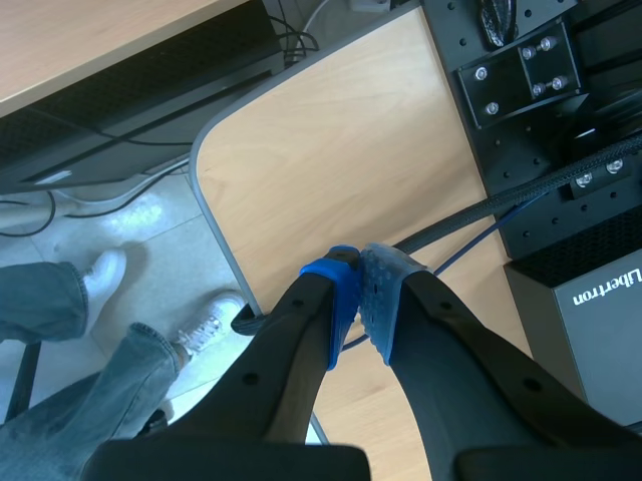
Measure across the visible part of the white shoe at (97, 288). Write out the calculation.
Real size: about 7.5 cm
Edge pixels: (82, 279), (110, 296)
Size in pixels = sqrt((110 - 82)^2 + (296 - 279)^2) = 33 px
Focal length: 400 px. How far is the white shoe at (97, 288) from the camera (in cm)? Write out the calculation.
Distance from the camera = focal length * real size / size in pixels = 400 * 7.5 / 33 = 90.9 cm
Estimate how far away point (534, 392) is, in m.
0.065
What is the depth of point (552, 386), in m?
0.066
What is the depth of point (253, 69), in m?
0.525
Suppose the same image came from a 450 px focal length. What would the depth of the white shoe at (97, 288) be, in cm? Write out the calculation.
Distance from the camera = focal length * real size / size in pixels = 450 * 7.5 / 33 = 102.3 cm
